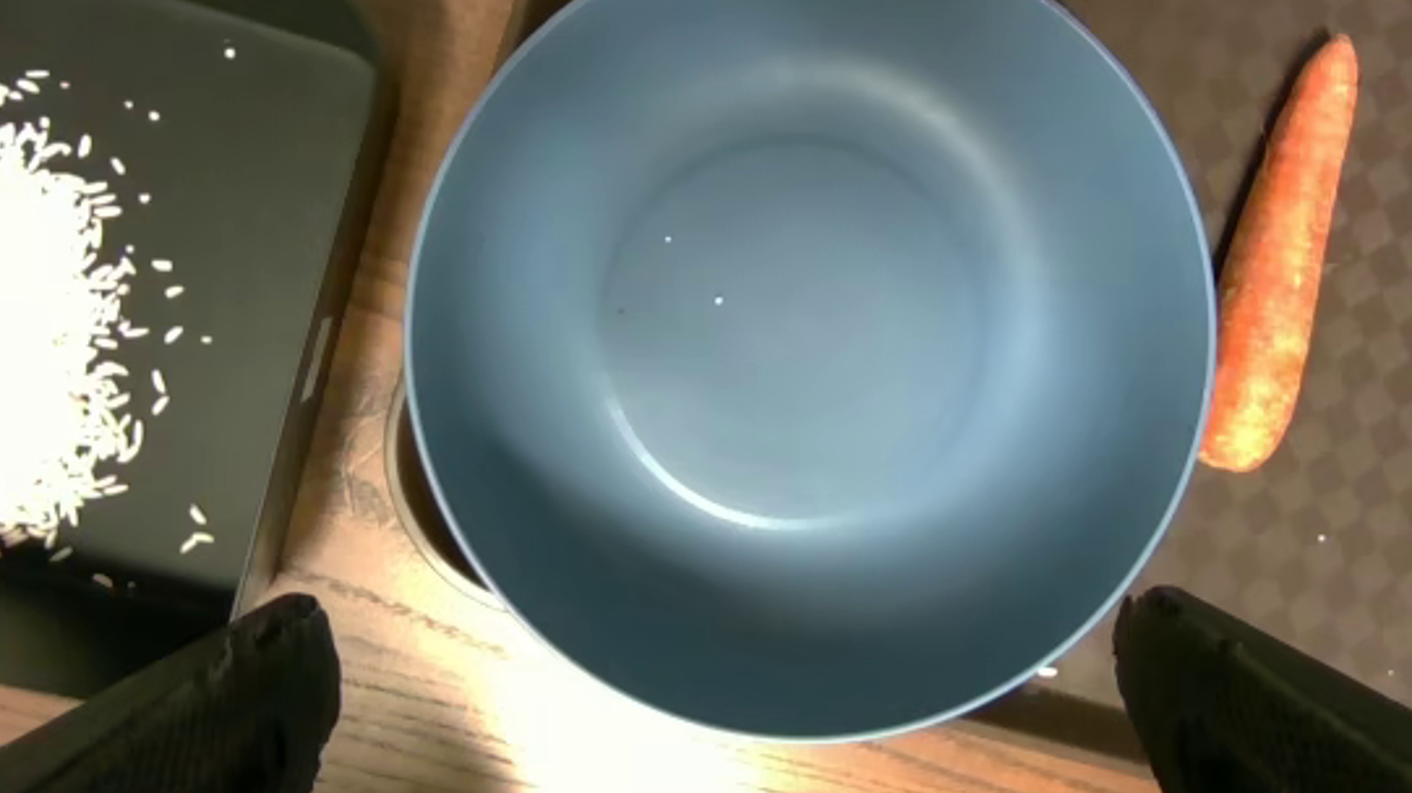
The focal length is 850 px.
range to the dark bowl:
25 cm.
the carrot depth value:
24 cm.
distance between the dark bowl at (810, 293) and the carrot at (1274, 262):
13 cm.
